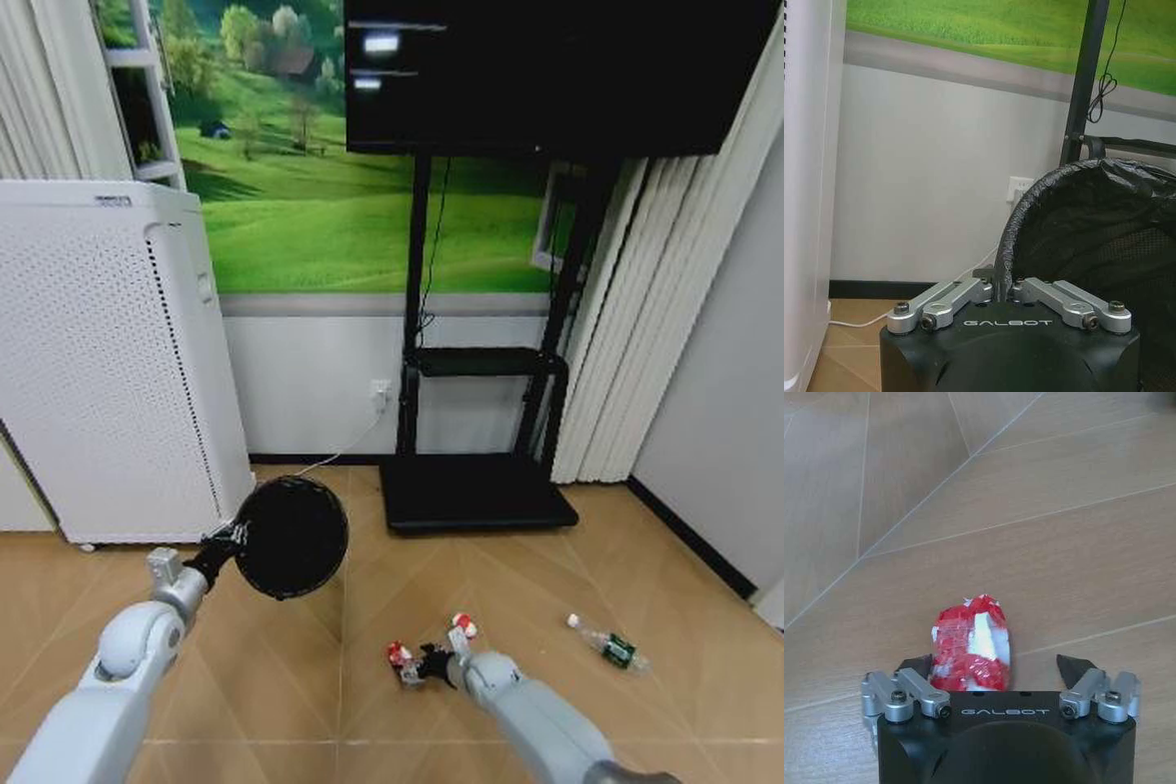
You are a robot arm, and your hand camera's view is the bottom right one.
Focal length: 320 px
Is it the spot at x=1118, y=473 or the spot at x=1134, y=408 that's closer to the camera? Use a full sentence.
Answer: Comparing the spot at x=1118, y=473 with the spot at x=1134, y=408, the nearer to the camera is the spot at x=1118, y=473.
Is it the spot at x=988, y=673 or the spot at x=1090, y=453 that's closer to the camera? Use a full sentence.
Answer: Comparing the spot at x=988, y=673 with the spot at x=1090, y=453, the nearer to the camera is the spot at x=988, y=673.
Is it the spot at x=923, y=526 or the spot at x=1061, y=605 that's closer to the camera? Use a full sentence.
Answer: Comparing the spot at x=923, y=526 with the spot at x=1061, y=605, the nearer to the camera is the spot at x=1061, y=605.
Distance of the spot at x=1090, y=453 relative to the spot at x=828, y=587? Use a full sentence.
Answer: The Euclidean distance from the spot at x=828, y=587 to the spot at x=1090, y=453 measures 32.0 cm.
